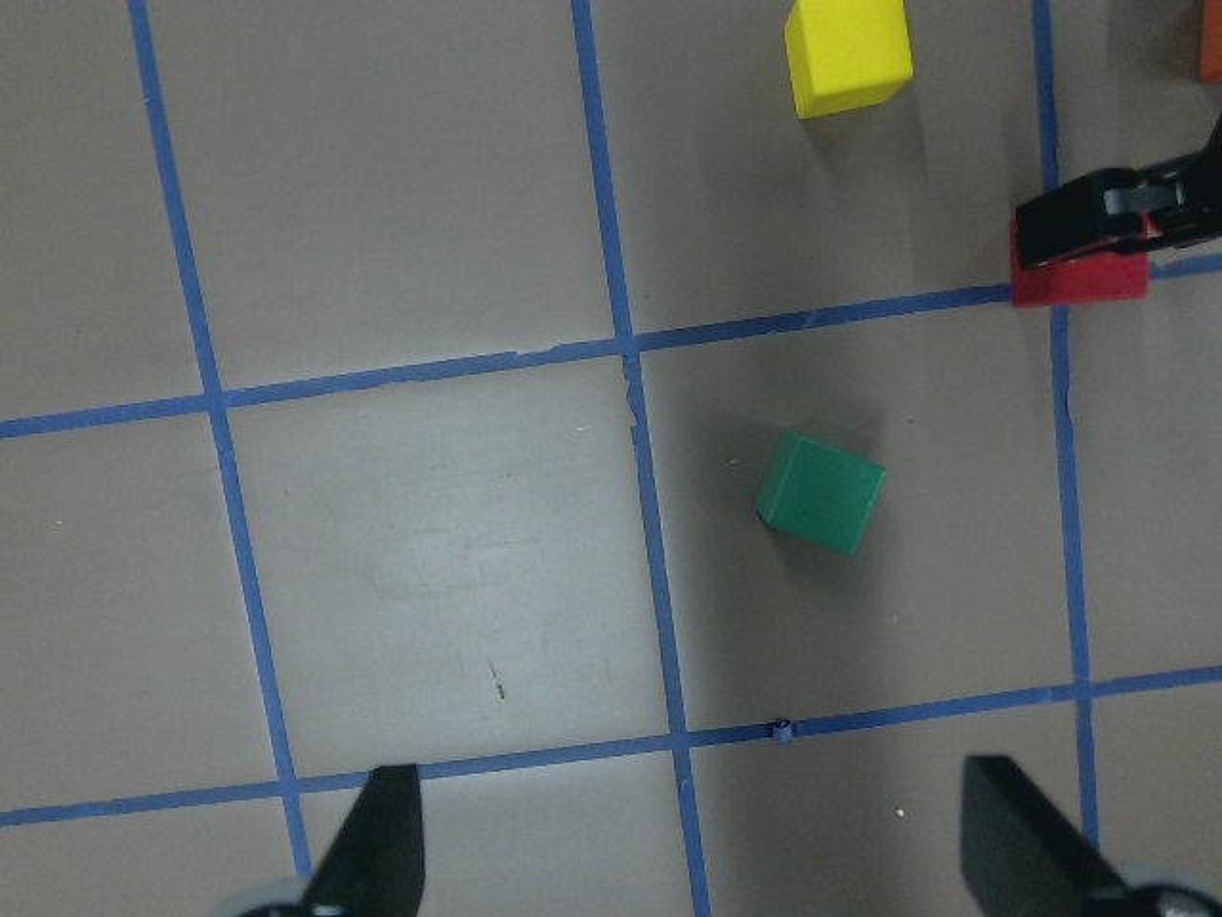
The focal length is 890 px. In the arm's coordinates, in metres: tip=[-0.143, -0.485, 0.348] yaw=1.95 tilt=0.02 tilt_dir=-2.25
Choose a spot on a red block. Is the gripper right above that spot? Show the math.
Red block: at (1100, 277)
Spot straight below the gripper: (650, 505)
Error right in the picture ≈ 0.224 m
Error up in the picture ≈ 0.117 m
Picture right, in the arm's axes = (cos(yaw), sin(yaw)) = (cos(1.95), sin(1.95)) = (-0.370, 0.929)
Picture up, in the arm's axes = (-sin(yaw), cos(yaw)) = (-0.929, -0.370)
Move = error right × picture right + error up × picture up = 0.224 × (-0.370, 0.929) + 0.117 × (-0.929, -0.370) = (-0.192, 0.165) m
Target = tip + move = (-0.143, -0.485) + (-0.192, 0.165) = (-0.335, -0.320) m
Length of the move = √((-0.192)² + 0.165²) = 0.253 m
Lined up (within 0.02 m)? 0.253 ≥ 0.02, so no
